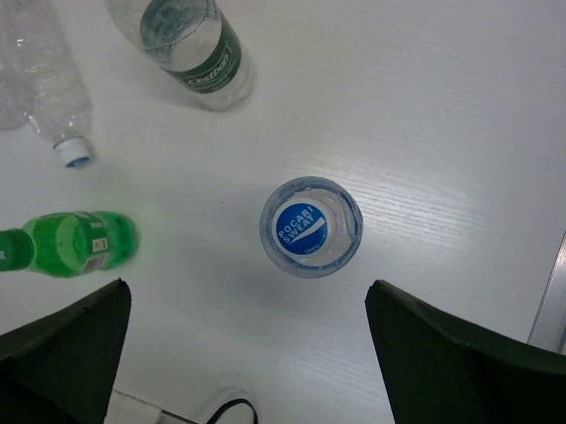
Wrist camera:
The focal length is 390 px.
In 'the metal strip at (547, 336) is ___ the camera than the blue-capped bottle at (310, 218)', which phrase, closer to or farther from, would make the sentence wrong?
closer to
Which side of the image, right or left, is farther from the metal strip?
left
If this photo were rotated 180 degrees, would the green bottle at (61, 245) end up to the left or right of the blue-capped bottle at (310, 218)?
right
For the quickest grab of the green bottle at (61, 245), should the gripper parked at the right or left edge of the picture be used?
left
After turning this image a quarter turn counterclockwise, is the blue-capped bottle at (310, 218) above or below the metal strip?
below
